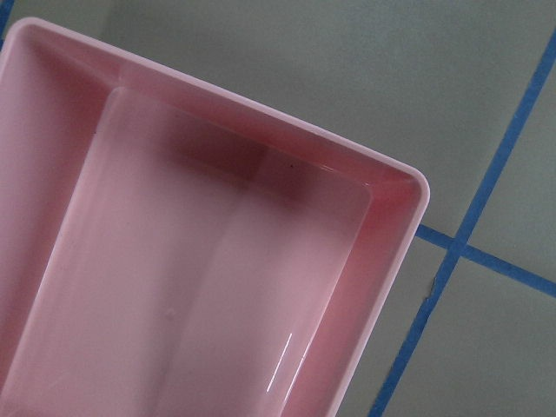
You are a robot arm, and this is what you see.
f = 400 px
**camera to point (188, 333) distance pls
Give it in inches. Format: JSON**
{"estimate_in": 13}

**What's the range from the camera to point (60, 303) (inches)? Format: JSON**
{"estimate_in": 13}

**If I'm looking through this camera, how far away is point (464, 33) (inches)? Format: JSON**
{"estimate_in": 12}

